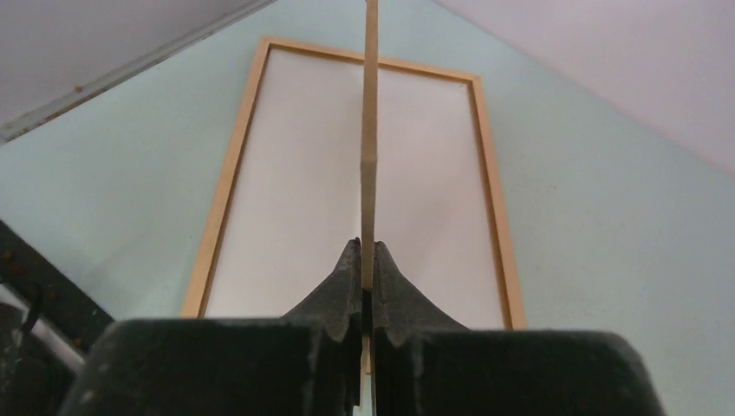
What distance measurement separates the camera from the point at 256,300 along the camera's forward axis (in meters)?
0.363

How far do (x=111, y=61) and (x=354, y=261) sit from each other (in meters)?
0.563

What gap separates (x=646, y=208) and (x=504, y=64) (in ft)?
1.050

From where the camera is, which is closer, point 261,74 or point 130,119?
point 130,119

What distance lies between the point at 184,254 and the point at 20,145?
221 mm

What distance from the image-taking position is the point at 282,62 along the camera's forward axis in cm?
53.8

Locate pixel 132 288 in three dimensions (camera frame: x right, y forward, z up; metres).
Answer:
(-0.223, 0.347, -0.075)

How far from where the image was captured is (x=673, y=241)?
514 mm

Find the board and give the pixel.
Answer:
[370,130]

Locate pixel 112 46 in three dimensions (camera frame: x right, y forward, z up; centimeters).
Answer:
(-34.6, 49.5, 21.7)

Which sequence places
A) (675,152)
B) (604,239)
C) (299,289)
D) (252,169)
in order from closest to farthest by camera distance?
(299,289), (252,169), (604,239), (675,152)

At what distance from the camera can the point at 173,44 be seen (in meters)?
0.544

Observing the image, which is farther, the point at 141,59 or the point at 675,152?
the point at 675,152

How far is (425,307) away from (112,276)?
0.370 m

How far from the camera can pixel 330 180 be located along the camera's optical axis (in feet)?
1.481

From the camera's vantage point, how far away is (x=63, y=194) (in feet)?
1.241

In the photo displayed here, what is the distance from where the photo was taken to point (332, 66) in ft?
1.820

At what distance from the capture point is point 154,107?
455 millimetres
